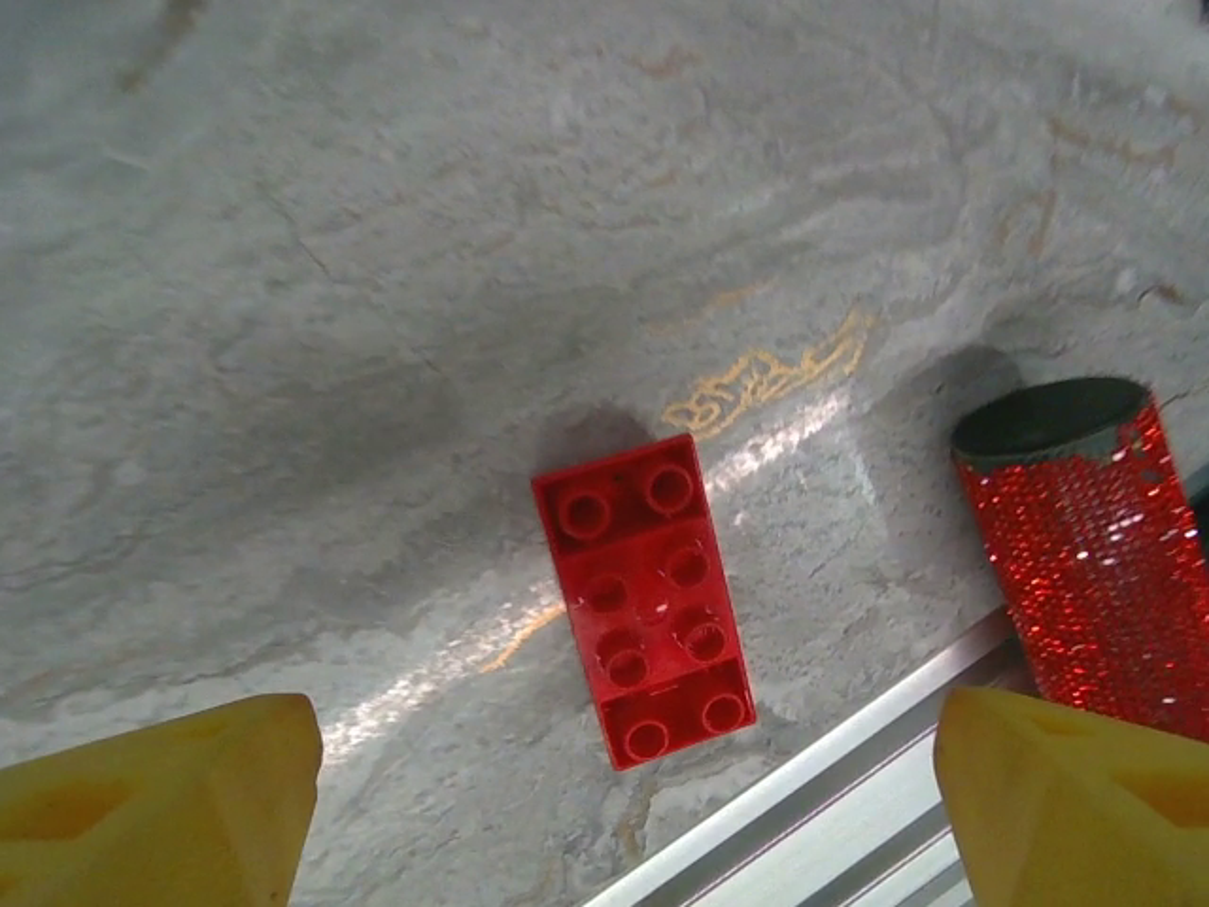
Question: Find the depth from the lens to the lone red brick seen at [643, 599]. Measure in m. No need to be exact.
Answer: About 0.14 metres.

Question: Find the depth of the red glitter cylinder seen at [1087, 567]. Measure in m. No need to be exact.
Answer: About 0.14 metres.

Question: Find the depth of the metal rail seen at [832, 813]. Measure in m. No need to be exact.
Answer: About 0.19 metres.

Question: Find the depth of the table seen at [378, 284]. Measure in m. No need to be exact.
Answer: About 0.14 metres.

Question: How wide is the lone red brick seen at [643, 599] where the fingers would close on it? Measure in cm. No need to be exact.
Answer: About 3 centimetres, judging by the image.

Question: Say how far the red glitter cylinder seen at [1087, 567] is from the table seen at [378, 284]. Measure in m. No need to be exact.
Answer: approx 0.15 metres

